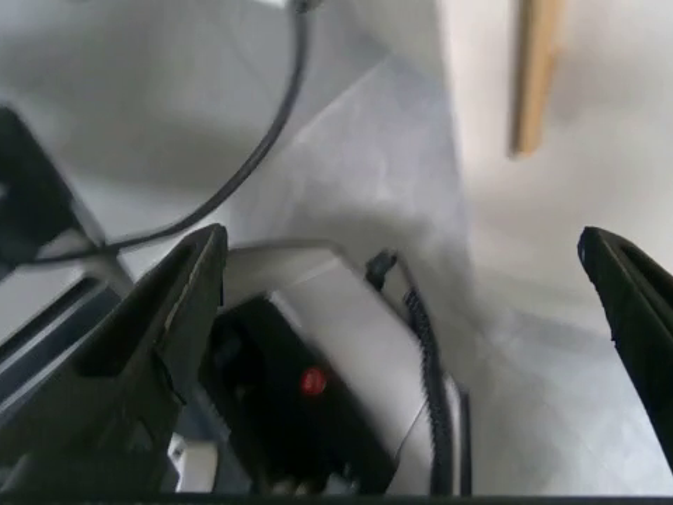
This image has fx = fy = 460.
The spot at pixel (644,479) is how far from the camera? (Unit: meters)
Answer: About 0.572 m.
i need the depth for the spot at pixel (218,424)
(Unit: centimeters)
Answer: 52.9 cm or so.
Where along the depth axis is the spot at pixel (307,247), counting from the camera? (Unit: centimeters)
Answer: Approximately 84.2 cm.
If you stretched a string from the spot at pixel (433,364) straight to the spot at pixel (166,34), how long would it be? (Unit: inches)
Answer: Looks like 24.8 in.
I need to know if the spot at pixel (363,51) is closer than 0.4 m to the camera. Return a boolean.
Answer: false
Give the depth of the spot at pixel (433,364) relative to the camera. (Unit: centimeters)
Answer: That's 75.1 cm.
